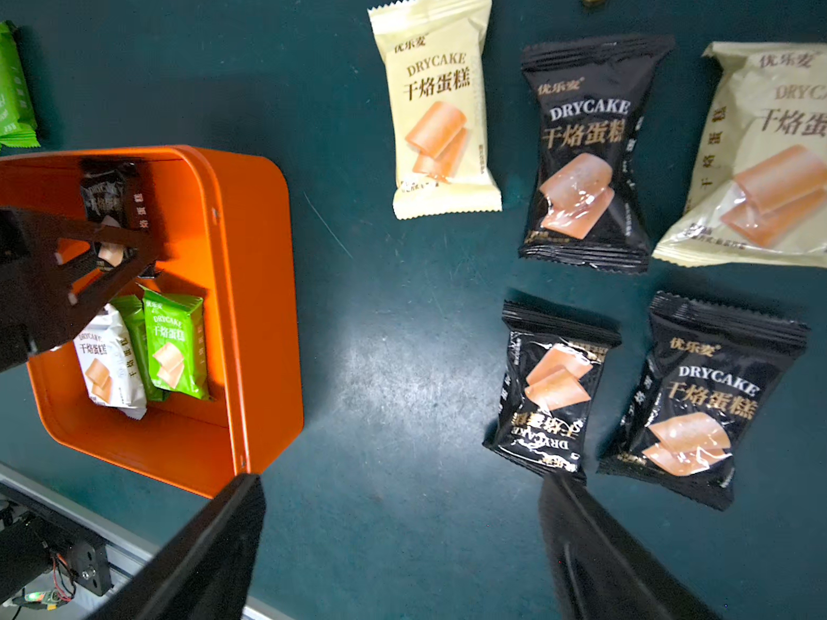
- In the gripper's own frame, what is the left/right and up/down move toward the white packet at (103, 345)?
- 21.0 cm left, 5.5 cm down
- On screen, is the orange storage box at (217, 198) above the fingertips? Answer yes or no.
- yes
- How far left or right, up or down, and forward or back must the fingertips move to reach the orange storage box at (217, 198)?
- 9.0 cm left, 4.9 cm up, 11.6 cm forward
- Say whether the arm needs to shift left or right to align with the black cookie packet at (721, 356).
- right
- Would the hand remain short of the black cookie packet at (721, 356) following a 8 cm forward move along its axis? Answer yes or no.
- no
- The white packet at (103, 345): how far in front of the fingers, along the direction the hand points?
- 15.1 cm
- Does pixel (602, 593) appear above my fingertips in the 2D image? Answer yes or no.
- no
